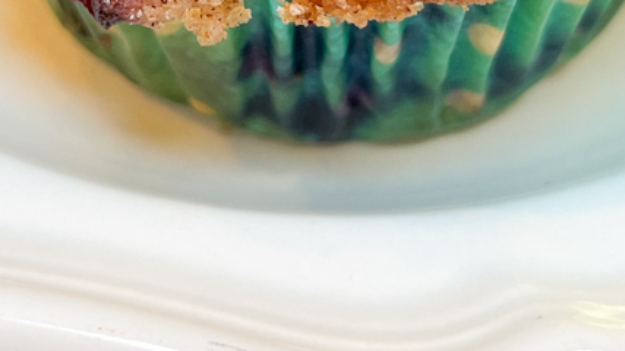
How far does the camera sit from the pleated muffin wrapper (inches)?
about 6.7 in
